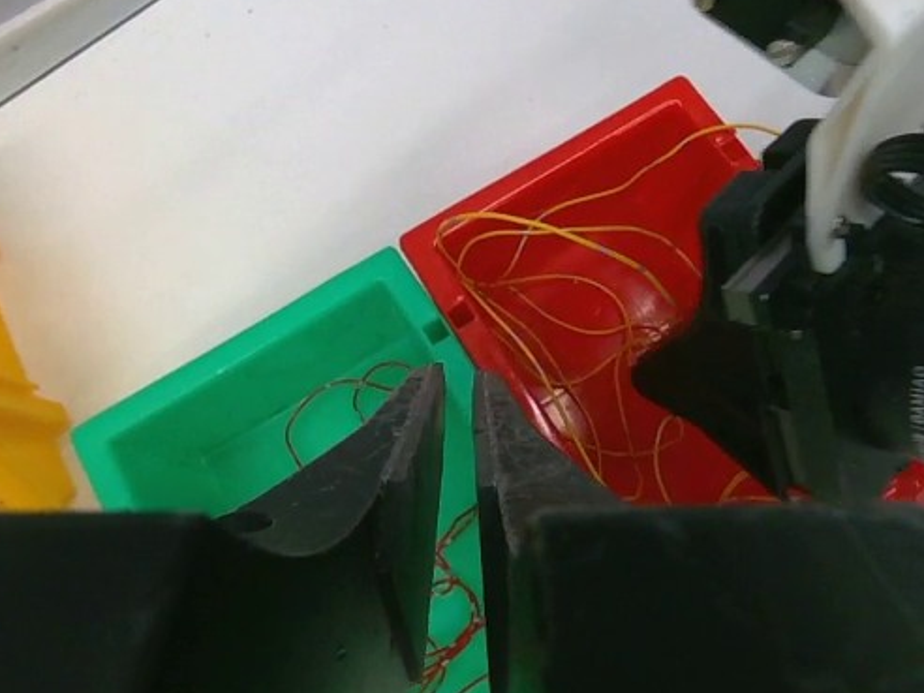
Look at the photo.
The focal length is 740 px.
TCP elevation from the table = 160 mm
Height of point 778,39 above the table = 187 mm
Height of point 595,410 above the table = 0 mm
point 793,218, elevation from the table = 154 mm
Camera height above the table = 308 mm
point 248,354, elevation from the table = 74 mm
